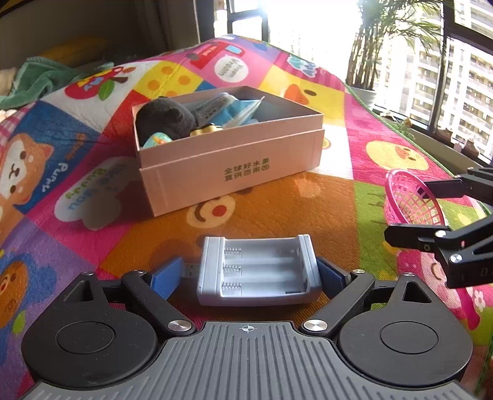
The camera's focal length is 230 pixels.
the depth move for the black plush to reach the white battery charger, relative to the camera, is closer
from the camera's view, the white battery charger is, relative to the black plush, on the right.
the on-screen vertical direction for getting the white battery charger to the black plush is up
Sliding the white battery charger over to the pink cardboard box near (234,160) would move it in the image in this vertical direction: up.
